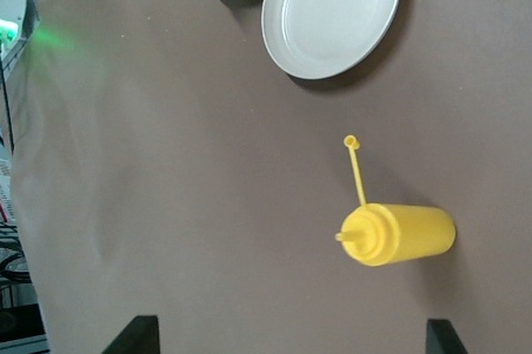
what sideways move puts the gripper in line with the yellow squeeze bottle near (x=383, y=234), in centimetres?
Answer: Approximately 5.4 centimetres right.
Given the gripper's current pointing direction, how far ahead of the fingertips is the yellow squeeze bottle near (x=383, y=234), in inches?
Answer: 6.6 inches more.
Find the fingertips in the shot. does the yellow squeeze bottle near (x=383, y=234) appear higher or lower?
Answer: In the shot, the yellow squeeze bottle near (x=383, y=234) appears higher than the fingertips.
